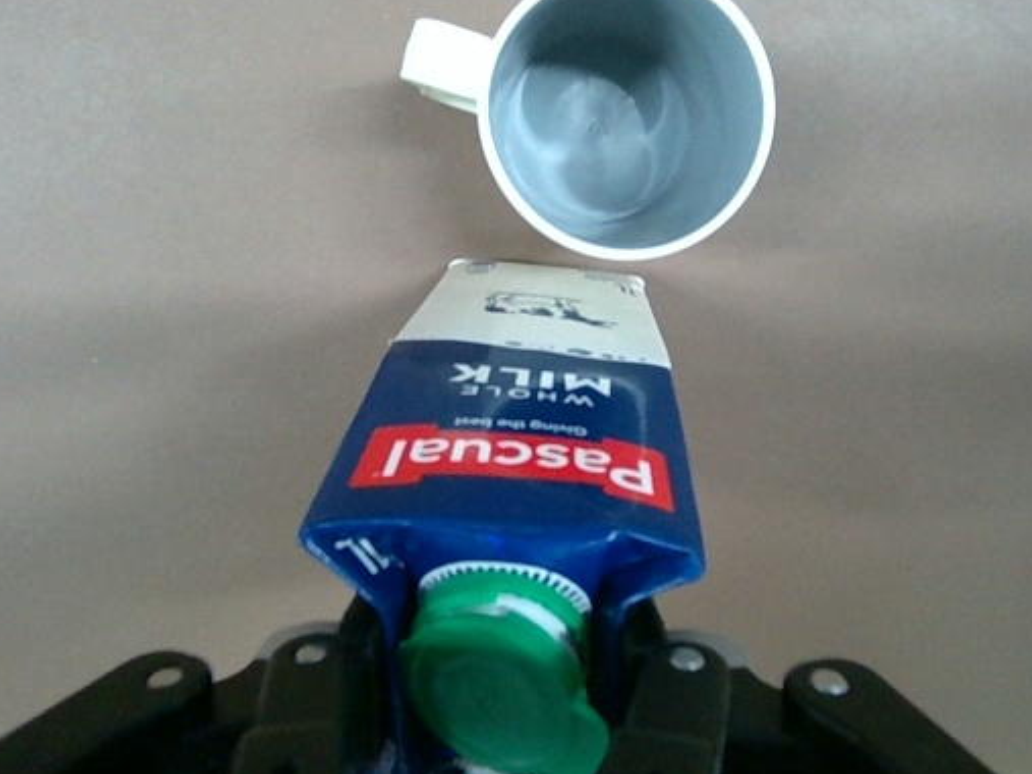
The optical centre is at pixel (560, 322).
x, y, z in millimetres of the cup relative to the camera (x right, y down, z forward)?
(24, -91, 314)
